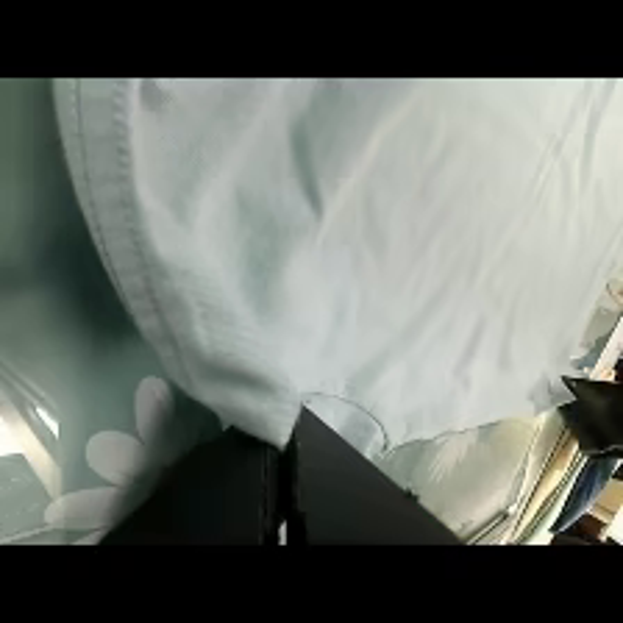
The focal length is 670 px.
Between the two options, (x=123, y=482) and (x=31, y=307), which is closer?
(x=31, y=307)

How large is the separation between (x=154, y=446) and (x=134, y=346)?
41 millimetres

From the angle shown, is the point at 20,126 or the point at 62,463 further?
the point at 62,463

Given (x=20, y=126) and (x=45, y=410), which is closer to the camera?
(x=20, y=126)

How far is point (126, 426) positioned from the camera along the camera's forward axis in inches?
7.54

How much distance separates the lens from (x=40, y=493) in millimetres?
180

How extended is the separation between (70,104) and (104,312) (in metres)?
0.052

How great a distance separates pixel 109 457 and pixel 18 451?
3.1 cm

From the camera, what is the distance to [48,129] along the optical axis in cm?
13.5

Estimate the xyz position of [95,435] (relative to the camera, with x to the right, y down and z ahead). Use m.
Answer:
(-0.053, 0.031, 0.183)

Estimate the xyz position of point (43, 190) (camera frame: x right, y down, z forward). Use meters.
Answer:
(-0.052, -0.028, 0.139)

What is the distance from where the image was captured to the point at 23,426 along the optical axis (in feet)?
0.536

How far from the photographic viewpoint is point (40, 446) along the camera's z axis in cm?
17.0

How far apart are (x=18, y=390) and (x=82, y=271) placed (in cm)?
3.2

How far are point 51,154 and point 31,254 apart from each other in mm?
22

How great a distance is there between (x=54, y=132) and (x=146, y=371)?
7.4 cm

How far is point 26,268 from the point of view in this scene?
0.473 ft

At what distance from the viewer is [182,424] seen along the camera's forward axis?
0.212 m

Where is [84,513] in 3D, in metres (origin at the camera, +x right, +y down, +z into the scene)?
(-0.060, 0.055, 0.194)

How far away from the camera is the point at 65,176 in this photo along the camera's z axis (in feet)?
0.465

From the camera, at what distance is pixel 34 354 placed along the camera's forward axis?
15.6 centimetres
